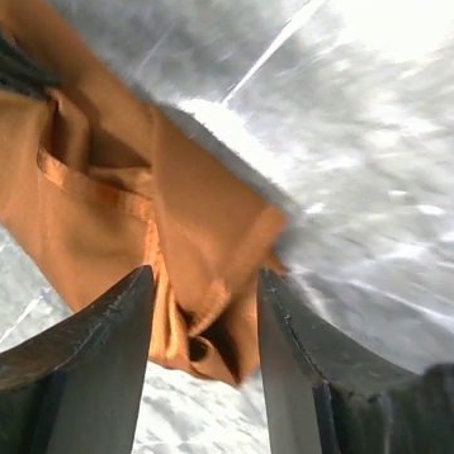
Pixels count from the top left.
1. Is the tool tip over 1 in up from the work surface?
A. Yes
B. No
A.
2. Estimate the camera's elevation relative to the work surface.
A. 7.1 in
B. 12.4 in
A.
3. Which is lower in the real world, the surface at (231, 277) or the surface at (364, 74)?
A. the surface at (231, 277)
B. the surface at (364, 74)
B.
